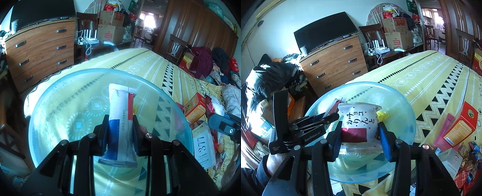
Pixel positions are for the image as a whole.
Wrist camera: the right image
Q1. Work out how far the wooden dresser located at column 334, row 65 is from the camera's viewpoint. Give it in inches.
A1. 39.7 in

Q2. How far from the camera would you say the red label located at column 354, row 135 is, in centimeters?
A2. 10.2 cm

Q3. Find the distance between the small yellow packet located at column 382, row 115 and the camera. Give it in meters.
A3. 0.331 m

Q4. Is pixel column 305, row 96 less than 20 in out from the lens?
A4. No

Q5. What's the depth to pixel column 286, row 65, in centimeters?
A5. 76.9 cm

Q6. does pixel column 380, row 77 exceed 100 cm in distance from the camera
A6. No

